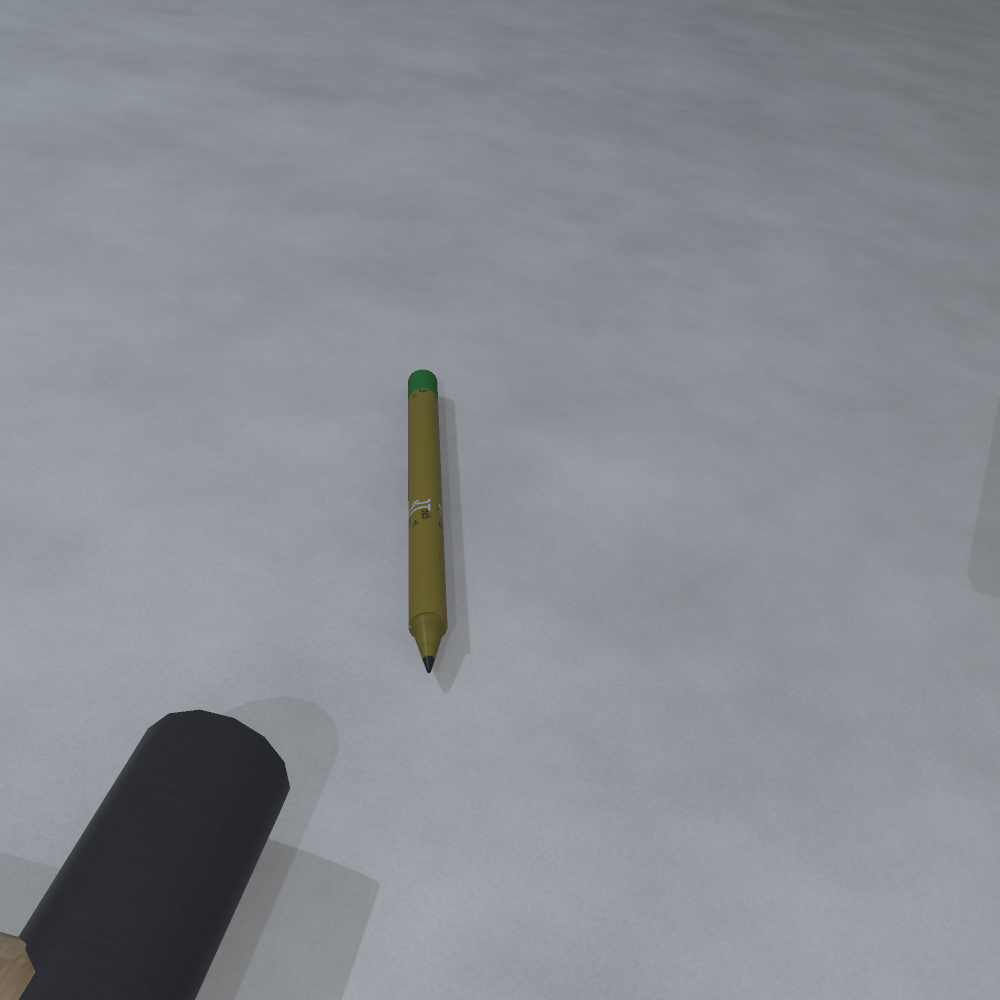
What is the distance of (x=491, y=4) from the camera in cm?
79.9

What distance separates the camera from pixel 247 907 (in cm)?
20.9

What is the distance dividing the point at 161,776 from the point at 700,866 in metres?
0.101

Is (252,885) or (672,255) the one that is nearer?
(252,885)

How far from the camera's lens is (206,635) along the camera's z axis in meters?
0.263

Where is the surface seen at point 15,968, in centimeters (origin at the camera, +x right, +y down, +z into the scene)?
(-6.4, 6.2, 16.5)

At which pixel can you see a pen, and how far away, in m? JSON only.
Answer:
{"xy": [425, 519], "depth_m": 0.296}

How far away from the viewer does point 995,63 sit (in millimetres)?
915

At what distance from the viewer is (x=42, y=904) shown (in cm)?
18.0

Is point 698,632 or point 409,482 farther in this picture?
point 409,482

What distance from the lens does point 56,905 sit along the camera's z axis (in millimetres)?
176

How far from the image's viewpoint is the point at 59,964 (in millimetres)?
166

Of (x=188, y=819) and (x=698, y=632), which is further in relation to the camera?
(x=698, y=632)

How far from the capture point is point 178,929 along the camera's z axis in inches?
6.97

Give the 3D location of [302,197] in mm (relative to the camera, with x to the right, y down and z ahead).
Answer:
(-75, -115, 474)

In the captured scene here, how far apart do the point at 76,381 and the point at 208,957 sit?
197 millimetres

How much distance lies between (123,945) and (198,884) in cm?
1.6

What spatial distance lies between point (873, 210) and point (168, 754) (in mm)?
474
